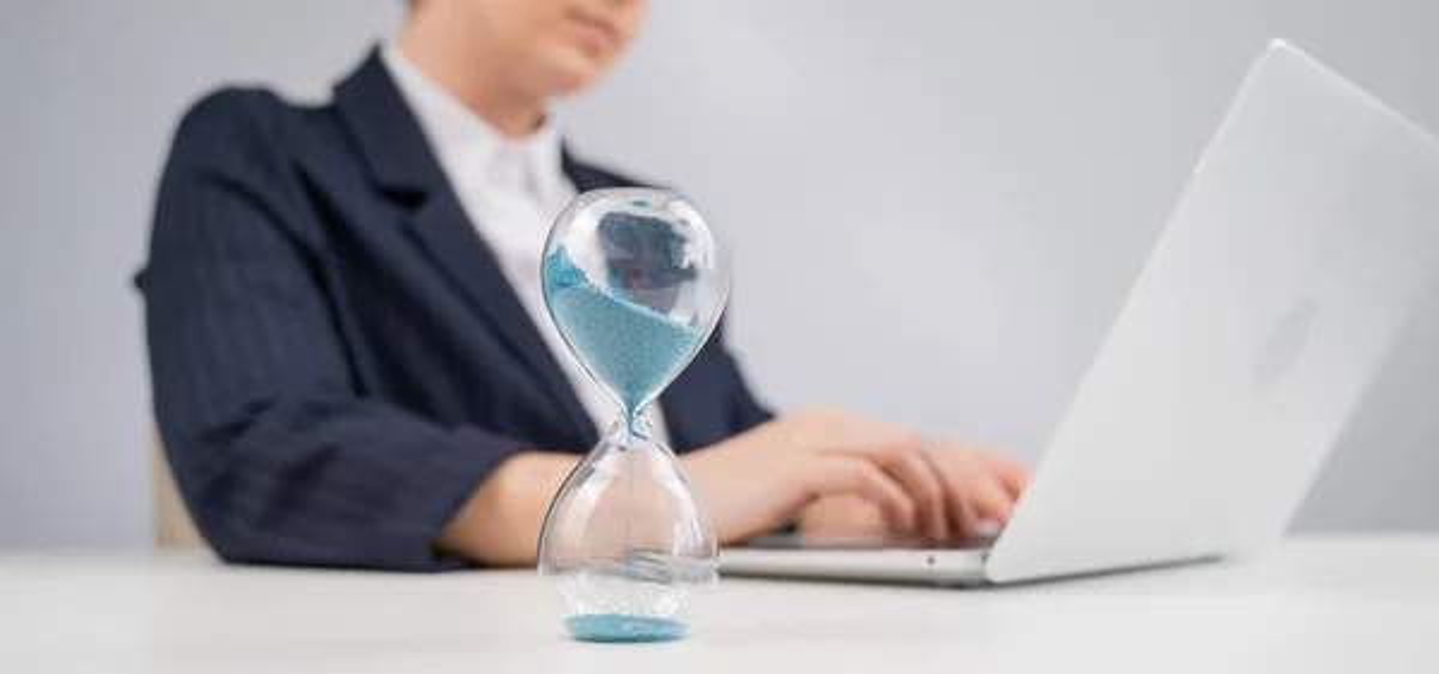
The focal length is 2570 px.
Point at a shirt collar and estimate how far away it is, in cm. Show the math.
Position in the image: (476, 133)
Opposite edges: (382, 58), (562, 185)
Size in pixels = sqrt((562 - 382)^2 + (185 - 58)^2) = 220 px
True size: about 12.9 cm
Distance = focal length * true size / size in pixels = 2570 * 12.9 / 220 = 150.7 cm
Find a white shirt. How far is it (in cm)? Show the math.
Position in the image: (507, 209)
Opposite edges: (392, 46), (660, 440)
Size in pixels = sqrt((660 - 392)^2 + (440 - 46)^2) = 477 px
True size: about 28.0 cm
Distance = focal length * true size / size in pixels = 2570 * 28.0 / 477 = 150.9 cm
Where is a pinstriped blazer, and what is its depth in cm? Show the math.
Position in the image: (353, 337)
Opposite edges: (161, 178), (694, 447)
Size in pixels = sqrt((694 - 161)^2 + (447 - 178)^2) = 597 px
True size: about 31.5 cm
Distance = focal length * true size / size in pixels = 2570 * 31.5 / 597 = 135.6 cm
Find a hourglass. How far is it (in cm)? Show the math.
Position in the image: (631, 353)
Opposite edges: (627, 636), (636, 190)
Size in pixels = sqrt((636 - 627)^2 + (636 - 190)^2) = 446 px
True size: about 15.3 cm
Distance = focal length * true size / size in pixels = 2570 * 15.3 / 446 = 88.2 cm
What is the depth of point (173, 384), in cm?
126.9
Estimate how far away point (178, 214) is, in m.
1.35
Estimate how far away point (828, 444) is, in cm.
121.8
